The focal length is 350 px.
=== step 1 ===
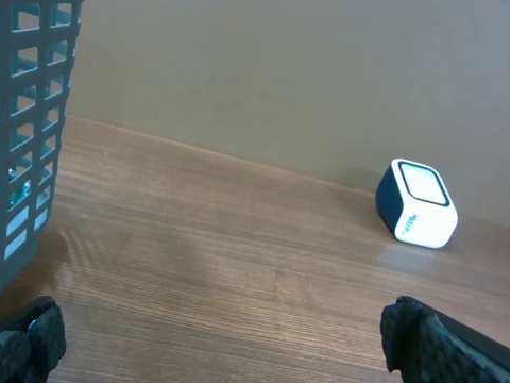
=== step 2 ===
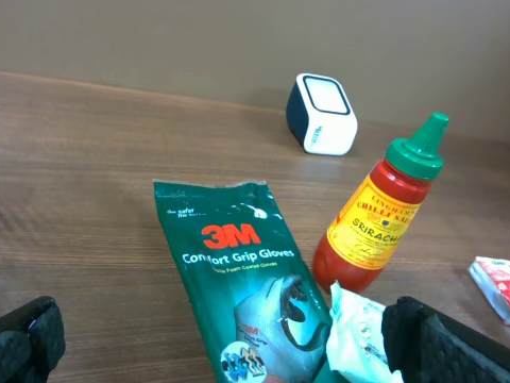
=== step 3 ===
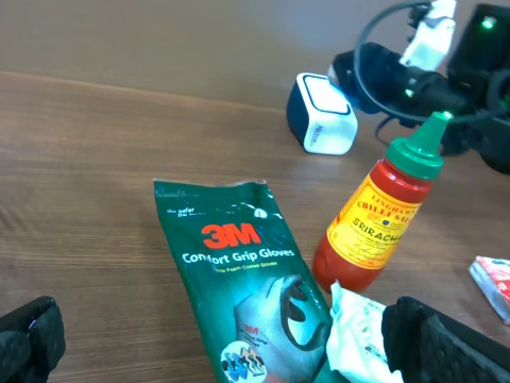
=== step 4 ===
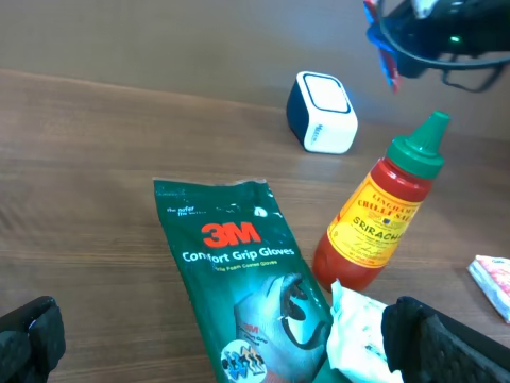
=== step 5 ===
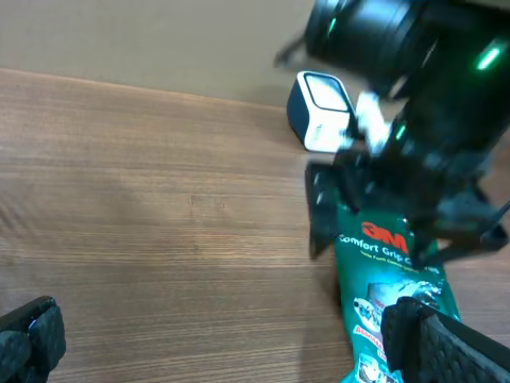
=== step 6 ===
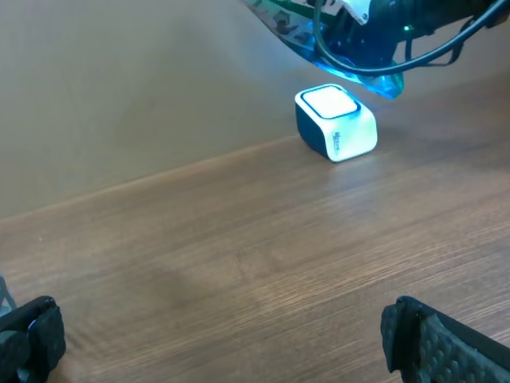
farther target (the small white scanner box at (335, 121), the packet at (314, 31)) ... small white scanner box
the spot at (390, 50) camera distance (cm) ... 38.0
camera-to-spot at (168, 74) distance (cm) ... 55.1
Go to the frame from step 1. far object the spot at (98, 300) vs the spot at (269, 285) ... spot at (269, 285)
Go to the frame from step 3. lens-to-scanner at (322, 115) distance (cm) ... 53.3
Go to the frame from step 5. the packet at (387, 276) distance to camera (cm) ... 30.4
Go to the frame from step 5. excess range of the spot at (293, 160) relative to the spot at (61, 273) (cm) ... 25.2
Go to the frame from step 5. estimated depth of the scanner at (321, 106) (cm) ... 54.1
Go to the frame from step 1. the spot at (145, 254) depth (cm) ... 35.5
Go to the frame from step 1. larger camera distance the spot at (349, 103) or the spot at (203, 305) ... spot at (349, 103)
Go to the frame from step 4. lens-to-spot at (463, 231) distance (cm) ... 50.1
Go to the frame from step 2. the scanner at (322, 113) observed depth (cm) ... 53.7
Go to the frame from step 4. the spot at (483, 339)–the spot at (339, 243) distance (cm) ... 25.4
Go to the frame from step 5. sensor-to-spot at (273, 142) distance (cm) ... 54.8
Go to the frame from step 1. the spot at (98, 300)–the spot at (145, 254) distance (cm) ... 7.4
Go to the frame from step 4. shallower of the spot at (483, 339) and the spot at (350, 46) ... spot at (483, 339)
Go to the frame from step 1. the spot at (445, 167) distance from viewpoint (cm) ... 65.2
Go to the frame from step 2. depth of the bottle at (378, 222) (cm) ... 29.2
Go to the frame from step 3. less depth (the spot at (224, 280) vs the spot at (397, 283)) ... spot at (224, 280)
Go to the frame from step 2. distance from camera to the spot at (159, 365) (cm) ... 24.4
